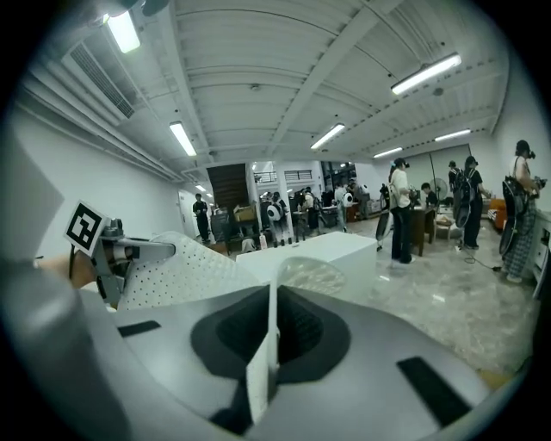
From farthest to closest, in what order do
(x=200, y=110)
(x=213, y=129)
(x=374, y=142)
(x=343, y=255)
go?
(x=374, y=142) → (x=213, y=129) → (x=200, y=110) → (x=343, y=255)

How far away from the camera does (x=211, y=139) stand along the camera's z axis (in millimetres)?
2534

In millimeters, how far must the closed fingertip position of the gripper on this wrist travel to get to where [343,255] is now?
1137

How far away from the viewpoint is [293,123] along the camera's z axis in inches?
99.13

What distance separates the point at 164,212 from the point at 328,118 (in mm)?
4918

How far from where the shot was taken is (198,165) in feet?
11.201

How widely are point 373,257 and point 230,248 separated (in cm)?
337.5

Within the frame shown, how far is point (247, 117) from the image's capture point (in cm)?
209.3

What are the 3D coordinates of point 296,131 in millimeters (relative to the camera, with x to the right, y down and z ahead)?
(478, -2268, 2861)

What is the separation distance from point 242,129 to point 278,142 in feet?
3.204

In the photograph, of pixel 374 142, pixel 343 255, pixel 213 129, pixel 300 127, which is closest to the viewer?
pixel 343 255

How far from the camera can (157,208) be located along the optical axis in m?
2.709

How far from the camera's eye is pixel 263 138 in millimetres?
3019

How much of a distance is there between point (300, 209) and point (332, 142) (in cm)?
247.9

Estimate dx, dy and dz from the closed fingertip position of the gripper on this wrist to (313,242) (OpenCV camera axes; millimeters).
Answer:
(468, 218, 1497)

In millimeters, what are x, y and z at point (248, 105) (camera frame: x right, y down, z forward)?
(-504, -1997, 1763)

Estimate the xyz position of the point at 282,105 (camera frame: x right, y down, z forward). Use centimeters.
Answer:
(9.4, -210.6, 188.8)

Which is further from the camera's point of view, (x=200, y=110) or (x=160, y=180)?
(x=160, y=180)

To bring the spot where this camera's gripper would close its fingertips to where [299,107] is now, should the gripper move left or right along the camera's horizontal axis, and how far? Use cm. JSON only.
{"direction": "right", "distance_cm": 37.6}

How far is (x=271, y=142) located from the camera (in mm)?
3186

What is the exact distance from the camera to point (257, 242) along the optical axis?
12.413ft

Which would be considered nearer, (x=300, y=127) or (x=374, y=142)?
(x=300, y=127)

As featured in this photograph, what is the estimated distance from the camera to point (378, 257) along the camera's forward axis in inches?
72.90

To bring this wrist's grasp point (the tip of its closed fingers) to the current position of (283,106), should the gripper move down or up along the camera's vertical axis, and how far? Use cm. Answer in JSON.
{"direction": "up", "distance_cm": 216.5}

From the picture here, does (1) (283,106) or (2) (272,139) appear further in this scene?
(2) (272,139)

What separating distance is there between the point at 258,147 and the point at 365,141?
3.588 meters

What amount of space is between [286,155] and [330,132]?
6.298ft
